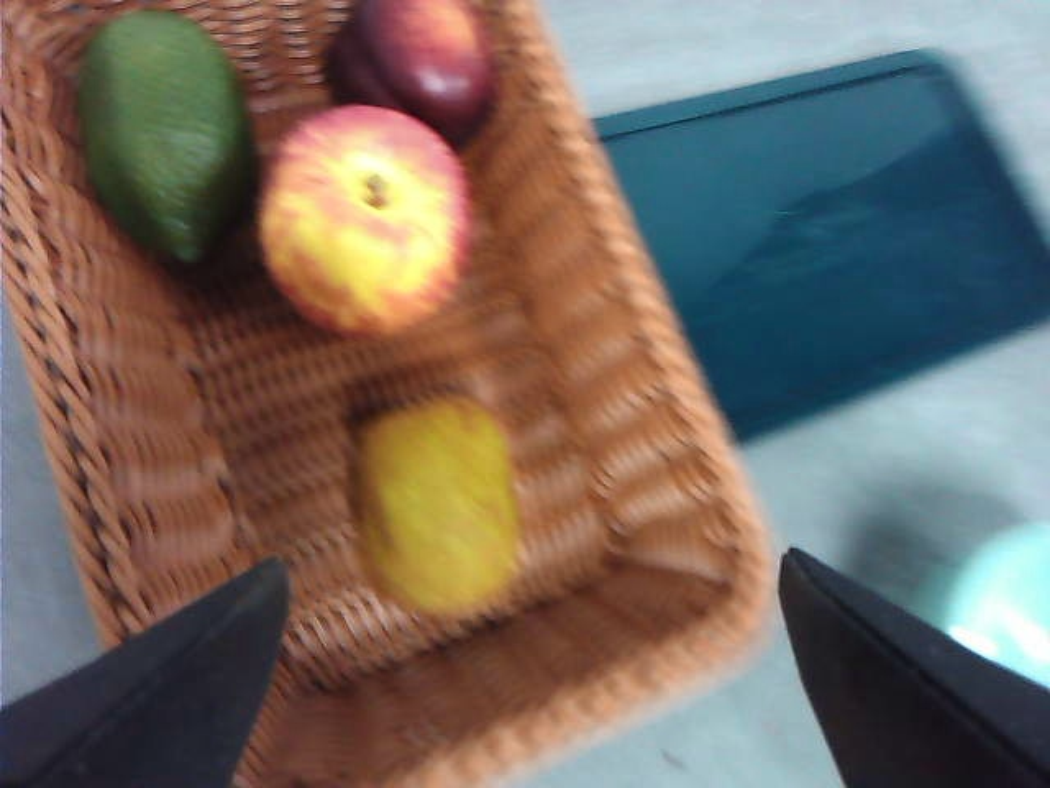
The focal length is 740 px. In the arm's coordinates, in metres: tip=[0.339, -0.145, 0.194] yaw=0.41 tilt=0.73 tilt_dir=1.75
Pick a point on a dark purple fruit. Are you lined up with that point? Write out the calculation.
Dark purple fruit: pixel (420, 59)
Going straight down, the gripper lands at: (455, 625)
Error right in the image ≈ -0.023 m
Error up in the image ≈ 0.183 m
Image right, in the arm's axes = (cos(yaw), sin(yaw)) = (cos(0.41), sin(0.41)) = (0.917, 0.399)
Image up, in the arm's axes = (-sin(yaw), cos(yaw)) = (-0.399, 0.917)
Move = error right × image right + error up × image up = -0.023 × (0.917, 0.399) + 0.183 × (-0.399, 0.917) = (-0.094, 0.159) m
Goal = tip + move = (0.339, -0.145) + (-0.094, 0.159) = (0.245, 0.014) m
Length of the move = √((-0.094)² + 0.159²) = 0.185 m
Lined up (within 0.02 m)? 0.185 ≥ 0.02, so no
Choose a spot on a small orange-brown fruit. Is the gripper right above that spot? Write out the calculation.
Small orange-brown fruit: pixel (437, 501)
Going straight down, the gripper lands at: (455, 625)
Error right in the image ≈ -0.011 m
Error up in the image ≈ 0.034 m
Image right, in the arm's axes = (cos(yaw), sin(yaw)) = (cos(0.41), sin(0.41)) = (0.917, 0.399)
Image up, in the arm's axes = (-sin(yaw), cos(yaw)) = (-0.399, 0.917)
Move = error right × image right + error up × image up = -0.011 × (0.917, 0.399) + 0.034 × (-0.399, 0.917) = (-0.024, 0.027) m
Goal = tip + move = (0.339, -0.145) + (-0.024, 0.027) = (0.315, -0.118) m
Length of the move = √((-0.024)² + 0.027²) = 0.036 m
Lined up (within 0.02 m)? 0.036 ≥ 0.02, so no
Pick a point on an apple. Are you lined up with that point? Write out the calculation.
Apple: pixel (366, 217)
Going straight down, the gripper lands at: (455, 625)
Error right in the image ≈ -0.037 m
Error up in the image ≈ 0.118 m
Image right, in the arm's axes = (cos(yaw), sin(yaw)) = (cos(0.41), sin(0.41)) = (0.917, 0.399)
Image up, in the arm's axes = (-sin(yaw), cos(yaw)) = (-0.399, 0.917)
Move = error right × image right + error up × image up = -0.037 × (0.917, 0.399) + 0.118 × (-0.399, 0.917) = (-0.081, 0.093) m
Goal = tip + move = (0.339, -0.145) + (-0.081, 0.093) = (0.258, -0.052) m
Length of the move = √((-0.081)² + 0.093²) = 0.123 m
Lined up (within 0.02 m)? 0.123 ≥ 0.02, so no
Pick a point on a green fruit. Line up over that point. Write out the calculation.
Green fruit: pixel (163, 133)
Going straight down, the gripper lands at: (455, 625)
Error right in the image ≈ -0.103 m
Error up in the image ≈ 0.147 m
Image right, in the arm's axes = (cos(yaw), sin(yaw)) = (cos(0.41), sin(0.41)) = (0.917, 0.399)
Image up, in the arm's axes = (-sin(yaw), cos(yaw)) = (-0.399, 0.917)
Move = error right × image right + error up × image up = -0.103 × (0.917, 0.399) + 0.147 × (-0.399, 0.917) = (-0.153, 0.094) m
Goal = tip + move = (0.339, -0.145) + (-0.153, 0.094) = (0.186, -0.051) m
Length of the move = √((-0.153)² + 0.094²) = 0.180 m
Lined up already (within 0.02 m)? 0.180 ≥ 0.02, so no
